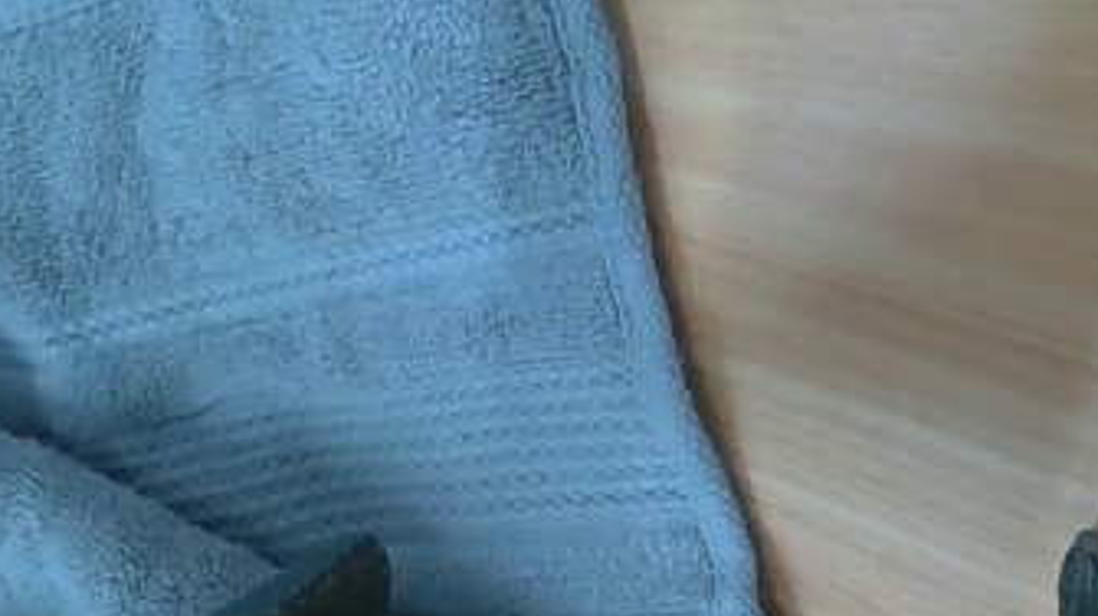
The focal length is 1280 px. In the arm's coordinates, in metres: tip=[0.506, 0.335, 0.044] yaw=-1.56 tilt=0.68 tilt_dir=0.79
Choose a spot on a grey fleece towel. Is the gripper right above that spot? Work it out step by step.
Grey fleece towel: pixel (172, 227)
Going straight down, the gripper lands at: (810, 484)
Gap right in the picture ≈ -0.115 m
Gap up in the picture ≈ 0.021 m
Picture right, in the arm's axes = (cos(yaw), sin(yaw)) = (cos(-1.56), sin(-1.56)) = (0.011, -1.000)
Picture up, in the arm's axes = (-sin(yaw), cos(yaw)) = (1.000, 0.011)
Move = gap right · picture right + gap up · picture up = -0.115 · (0.011, -1.000) + 0.021 · (1.000, 0.011) = (0.020, 0.115) m
Target = tip + move = (0.506, 0.335) + (0.020, 0.115) = (0.526, 0.450) m
Distance to move = √(0.020² + 0.115²) = 0.117 m
Lined up (within 0.02 m)? 0.117 ≥ 0.02, so no
